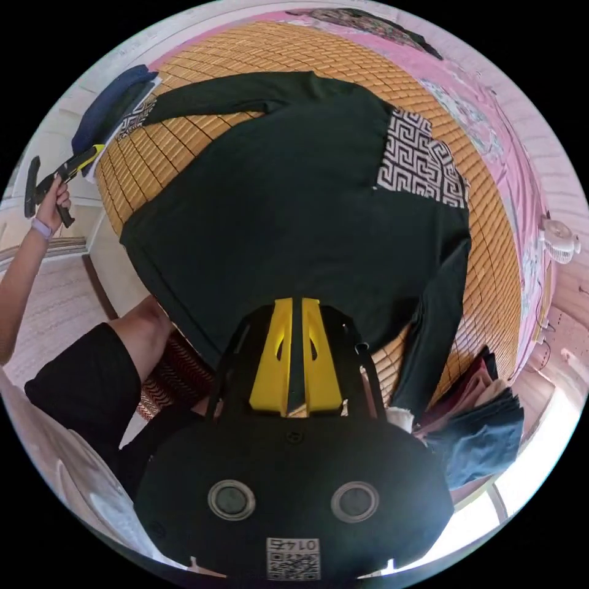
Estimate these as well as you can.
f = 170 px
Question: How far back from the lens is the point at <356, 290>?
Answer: 9.8 in.

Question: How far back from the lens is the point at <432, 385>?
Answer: 11.9 in.

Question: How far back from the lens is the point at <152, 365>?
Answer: 13.2 in.

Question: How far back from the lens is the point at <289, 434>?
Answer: 1.7 in.

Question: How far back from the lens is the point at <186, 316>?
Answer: 10.2 in.

